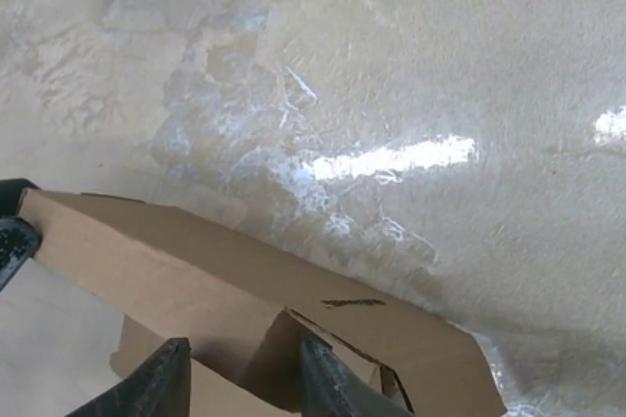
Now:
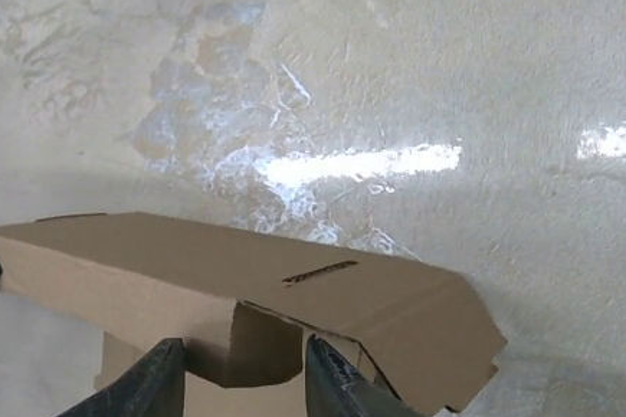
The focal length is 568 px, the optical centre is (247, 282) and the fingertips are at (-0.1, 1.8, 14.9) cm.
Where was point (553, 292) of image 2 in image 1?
[559, 267]
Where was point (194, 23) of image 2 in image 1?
[202, 34]
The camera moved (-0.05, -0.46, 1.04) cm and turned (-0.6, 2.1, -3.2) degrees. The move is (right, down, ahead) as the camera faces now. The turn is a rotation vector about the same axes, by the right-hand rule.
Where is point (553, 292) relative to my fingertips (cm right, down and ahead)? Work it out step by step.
Match in image 1: (559, 267)
Lens distortion: small
With the camera's turn undone = (559, 267) rotated by (0.6, -2.1, 3.2) degrees = (533, 278)
Disparity in x = 533 - 553 = -20 px
Pixels from centre = 533 - 247 = 286 px
Depth = (focal length * move right - pixels from centre * move ahead) / disparity = (568 * (-0.05) - 286 * 1.04) / (-20) = (-28.4 - 297.44) / (-20) = -325.84 / (-20) = 16.3 cm
Right of the camera = (x - centre x) * depth / focal length = (553 - 247) * 16.3 / 568 = 8.8 cm
Down from the camera = (y - centre y) * depth / focal length = (292 - 282) * 16.3 / 568 = 0.3 cm
From the fingertips = (right, down, depth) - fingertips = (8.8, 0.3, 16.3) - (-0.1, 1.8, 14.9) = (8.9, -1.5, 1.4) cm
Between the fingers? no
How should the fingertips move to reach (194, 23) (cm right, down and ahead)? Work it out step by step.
Match in image 1: (202, 34)
Lens distortion: small
With the camera's turn undone = (202, 34) rotated by (0.6, -2.1, 3.2) degrees = (195, 23)
Disparity in x = 195 - 194 = 1 px, too small to triangulate
Depth by eye ~ 24.5 cm
Right of the camera = (x - centre x) * depth / focal length = (194 - 247) * 24.5 / 568 = -2.3 cm
Down from the camera = (y - centre y) * depth / focal length = (23 - 282) * 24.5 / 568 = -11.2 cm
From the fingertips = (right, down, depth) - fingertips = (-2.3, -11.2, 24.5) - (-0.1, 1.8, 14.9) = (-2.2, -13.0, 9.6) cm
Between the fingers? no
